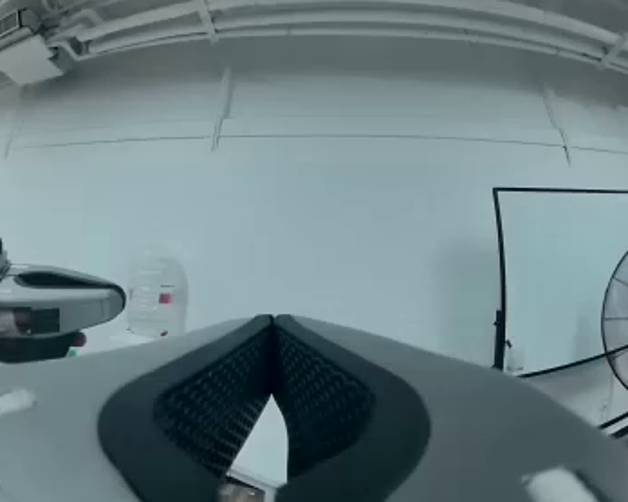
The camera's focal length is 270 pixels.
### Distance of point x=101, y=98 from the lens?
1.77 m

### Where along the depth axis is point x=239, y=27, counting from the camera?
1.31 m

### Tell me the distance from the camera to point x=318, y=255.
1.51 m

### Less than 1 m from the camera: is that where point x=372, y=282 is? Write 1 for yes and 0 for no.
0

### How far back from the lens is point x=195, y=212?
1.58 m

### How much distance separates the camera from point x=226, y=315?
1.51 m

